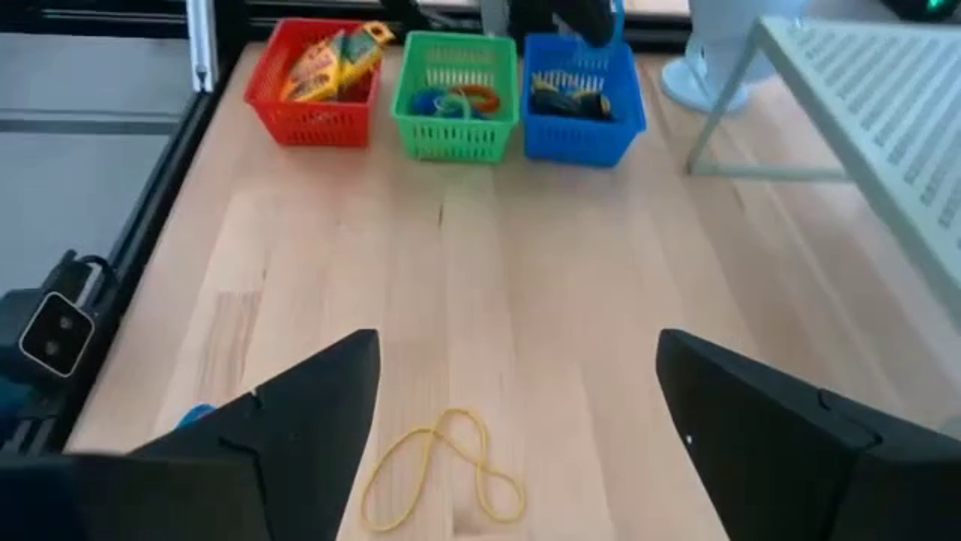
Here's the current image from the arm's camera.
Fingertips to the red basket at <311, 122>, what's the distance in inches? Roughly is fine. 16 inches
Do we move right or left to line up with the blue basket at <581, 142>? right
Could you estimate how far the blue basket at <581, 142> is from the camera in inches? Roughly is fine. 18 inches
